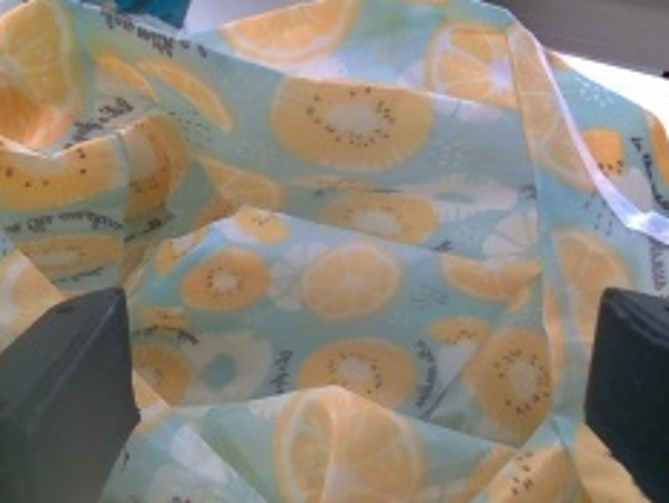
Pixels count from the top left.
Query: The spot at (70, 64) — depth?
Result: Around 7.8 inches
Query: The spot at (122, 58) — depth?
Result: Around 7.9 inches
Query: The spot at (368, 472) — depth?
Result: Around 5.7 inches
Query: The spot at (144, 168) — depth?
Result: Around 7.9 inches
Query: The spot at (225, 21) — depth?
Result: Around 22.3 inches
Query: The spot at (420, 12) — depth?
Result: Around 8.2 inches
